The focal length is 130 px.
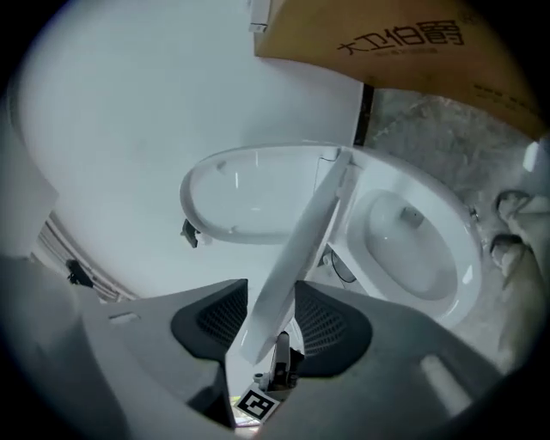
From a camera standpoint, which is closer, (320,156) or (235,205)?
(320,156)

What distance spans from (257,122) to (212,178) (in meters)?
0.315

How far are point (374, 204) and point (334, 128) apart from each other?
1.471 ft

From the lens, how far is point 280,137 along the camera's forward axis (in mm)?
540

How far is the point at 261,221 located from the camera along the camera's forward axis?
0.515 meters

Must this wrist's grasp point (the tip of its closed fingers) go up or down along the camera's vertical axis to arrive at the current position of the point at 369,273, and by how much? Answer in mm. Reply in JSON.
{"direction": "down", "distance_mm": 123}

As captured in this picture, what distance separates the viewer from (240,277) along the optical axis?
1219 mm

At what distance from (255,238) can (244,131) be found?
1.514ft

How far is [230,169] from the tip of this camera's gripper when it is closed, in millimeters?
366

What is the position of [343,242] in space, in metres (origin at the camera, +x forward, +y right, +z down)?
(0.419, 0.250, 0.093)

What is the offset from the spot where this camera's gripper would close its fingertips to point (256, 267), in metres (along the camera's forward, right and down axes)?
(1.067, -0.144, 0.431)

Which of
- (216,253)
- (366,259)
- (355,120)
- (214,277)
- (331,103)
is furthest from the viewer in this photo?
(214,277)

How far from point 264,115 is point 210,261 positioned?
104.4cm

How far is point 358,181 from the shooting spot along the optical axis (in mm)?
319

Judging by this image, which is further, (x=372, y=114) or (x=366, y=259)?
(x=372, y=114)

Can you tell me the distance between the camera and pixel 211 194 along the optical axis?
17.00 inches

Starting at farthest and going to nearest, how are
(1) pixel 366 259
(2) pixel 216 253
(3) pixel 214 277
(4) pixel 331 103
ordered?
1. (3) pixel 214 277
2. (2) pixel 216 253
3. (4) pixel 331 103
4. (1) pixel 366 259

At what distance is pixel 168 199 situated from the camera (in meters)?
0.575

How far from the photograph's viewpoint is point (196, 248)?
2.742ft

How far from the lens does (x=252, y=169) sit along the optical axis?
15.45 inches

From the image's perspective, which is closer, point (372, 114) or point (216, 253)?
point (372, 114)

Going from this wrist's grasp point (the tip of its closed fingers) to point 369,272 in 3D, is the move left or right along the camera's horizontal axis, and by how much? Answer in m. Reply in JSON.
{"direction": "right", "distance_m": 0.308}

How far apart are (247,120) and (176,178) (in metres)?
0.419

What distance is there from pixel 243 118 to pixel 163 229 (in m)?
0.769

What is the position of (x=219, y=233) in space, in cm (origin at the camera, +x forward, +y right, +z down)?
(51.8, -22.1, 7.0)

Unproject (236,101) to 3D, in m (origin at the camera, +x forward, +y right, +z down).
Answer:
(0.405, -0.142, -0.456)

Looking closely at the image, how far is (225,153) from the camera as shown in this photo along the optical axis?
1.152ft
